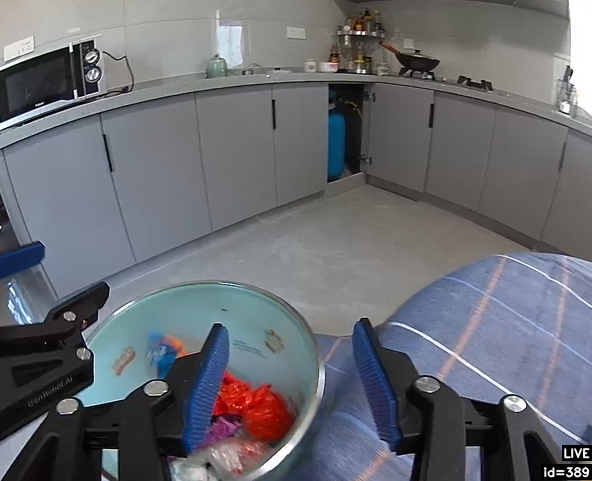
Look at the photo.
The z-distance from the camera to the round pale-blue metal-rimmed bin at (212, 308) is 12.6 inches.
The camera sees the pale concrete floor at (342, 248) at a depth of 57.4 inches.
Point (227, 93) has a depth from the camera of 46.9 inches.
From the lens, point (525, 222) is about 54.6 inches away.
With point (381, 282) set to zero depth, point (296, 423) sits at -41.5 inches.
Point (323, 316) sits 42.6 inches from the camera.
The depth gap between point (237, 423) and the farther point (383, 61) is 73.6 inches.
